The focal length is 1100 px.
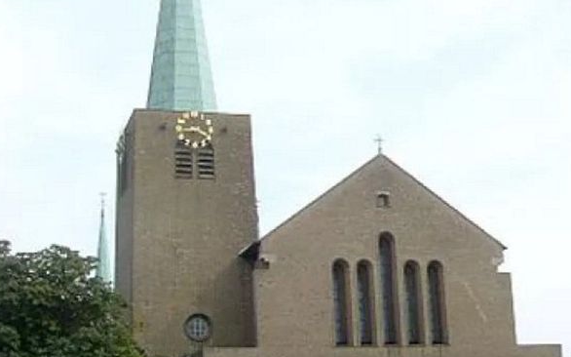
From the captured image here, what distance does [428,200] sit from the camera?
47493 mm

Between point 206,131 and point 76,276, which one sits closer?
point 76,276

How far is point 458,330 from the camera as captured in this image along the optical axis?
45687 millimetres

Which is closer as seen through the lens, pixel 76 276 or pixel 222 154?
pixel 76 276

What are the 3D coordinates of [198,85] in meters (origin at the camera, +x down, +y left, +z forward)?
(-4.34, 4.07, 51.75)

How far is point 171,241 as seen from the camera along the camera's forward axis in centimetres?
4794

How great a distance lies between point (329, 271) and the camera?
4535 cm

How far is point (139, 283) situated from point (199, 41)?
12501 mm

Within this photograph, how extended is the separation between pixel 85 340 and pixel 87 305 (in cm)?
194

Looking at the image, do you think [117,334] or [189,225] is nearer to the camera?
[117,334]

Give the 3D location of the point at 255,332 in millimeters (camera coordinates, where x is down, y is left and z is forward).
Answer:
(6176, 1196, 44272)

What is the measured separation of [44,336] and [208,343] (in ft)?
29.9

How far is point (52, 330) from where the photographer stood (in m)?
39.9

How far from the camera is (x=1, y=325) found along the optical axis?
38606 millimetres

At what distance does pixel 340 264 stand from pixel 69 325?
37.6 feet

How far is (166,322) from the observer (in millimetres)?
46854

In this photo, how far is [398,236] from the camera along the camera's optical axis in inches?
1823

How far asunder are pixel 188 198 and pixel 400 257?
9822mm

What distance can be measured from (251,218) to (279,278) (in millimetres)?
5184

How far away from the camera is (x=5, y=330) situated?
126 feet

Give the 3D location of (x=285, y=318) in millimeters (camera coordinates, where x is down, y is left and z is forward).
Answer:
(5631, -19, 44284)
